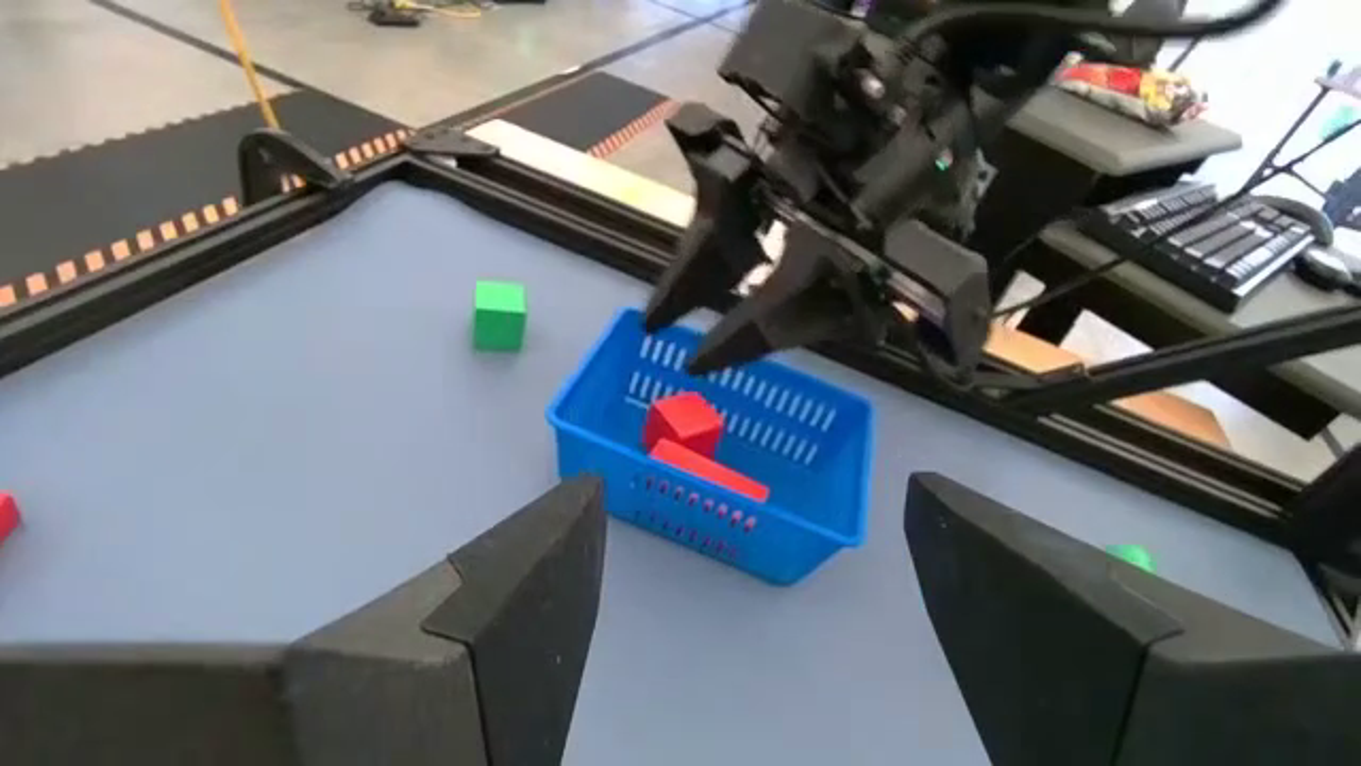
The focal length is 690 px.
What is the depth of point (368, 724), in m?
0.045
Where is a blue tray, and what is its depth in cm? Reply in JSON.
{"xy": [702, 511], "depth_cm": 32.3}
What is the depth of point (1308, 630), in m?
0.432
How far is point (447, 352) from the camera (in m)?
0.411
